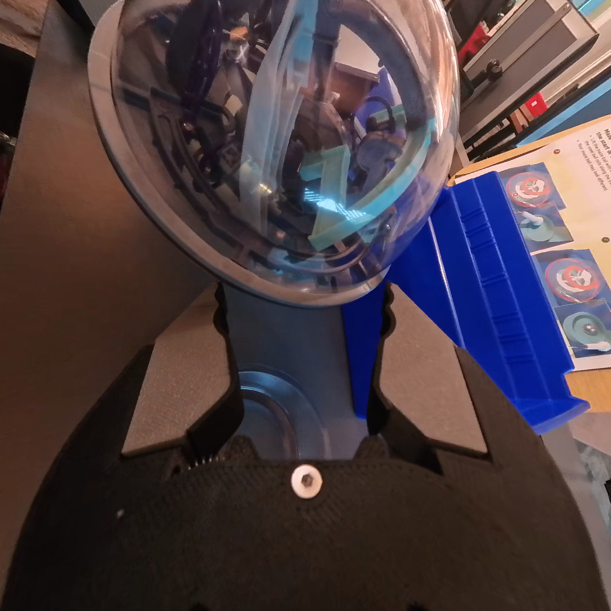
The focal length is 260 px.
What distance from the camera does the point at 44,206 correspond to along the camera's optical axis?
0.14 meters

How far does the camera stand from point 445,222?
1.179 feet

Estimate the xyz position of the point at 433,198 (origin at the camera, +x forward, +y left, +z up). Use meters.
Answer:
(0.112, -0.056, 0.046)

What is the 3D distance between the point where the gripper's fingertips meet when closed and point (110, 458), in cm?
11.5

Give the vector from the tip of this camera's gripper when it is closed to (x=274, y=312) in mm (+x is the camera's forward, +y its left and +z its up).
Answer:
(46, 23, -19)

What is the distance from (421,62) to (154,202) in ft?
0.33

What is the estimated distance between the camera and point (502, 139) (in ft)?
7.96

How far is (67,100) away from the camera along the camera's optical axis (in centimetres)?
16.0

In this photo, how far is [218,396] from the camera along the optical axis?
0.07 metres

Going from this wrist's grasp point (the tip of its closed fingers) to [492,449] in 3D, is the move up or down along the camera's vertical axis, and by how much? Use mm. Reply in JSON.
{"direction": "down", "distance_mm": 47}

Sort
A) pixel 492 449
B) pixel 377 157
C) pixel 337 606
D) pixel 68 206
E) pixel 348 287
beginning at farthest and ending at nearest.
pixel 68 206
pixel 348 287
pixel 377 157
pixel 492 449
pixel 337 606

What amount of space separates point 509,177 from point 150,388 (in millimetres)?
469

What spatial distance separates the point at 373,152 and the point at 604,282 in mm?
363

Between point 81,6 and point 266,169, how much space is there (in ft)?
0.66

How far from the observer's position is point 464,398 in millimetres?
71

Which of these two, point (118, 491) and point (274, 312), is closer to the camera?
point (118, 491)

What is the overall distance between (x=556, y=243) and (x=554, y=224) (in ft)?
0.08

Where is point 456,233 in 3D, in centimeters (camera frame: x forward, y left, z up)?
(34.5, -20.3, 9.7)

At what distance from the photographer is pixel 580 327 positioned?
28.2 cm

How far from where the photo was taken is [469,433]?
0.06 metres

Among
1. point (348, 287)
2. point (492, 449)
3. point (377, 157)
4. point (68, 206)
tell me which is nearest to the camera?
point (492, 449)

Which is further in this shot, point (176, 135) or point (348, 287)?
point (348, 287)

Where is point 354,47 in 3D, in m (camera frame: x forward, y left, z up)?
(0.079, -0.015, 0.079)

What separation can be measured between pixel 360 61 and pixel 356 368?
0.614 feet

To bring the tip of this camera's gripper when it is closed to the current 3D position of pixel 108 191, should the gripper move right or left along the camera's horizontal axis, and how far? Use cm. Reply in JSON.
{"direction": "left", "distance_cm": 12.1}

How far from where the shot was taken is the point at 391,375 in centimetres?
7.7

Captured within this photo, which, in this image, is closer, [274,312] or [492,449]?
[492,449]
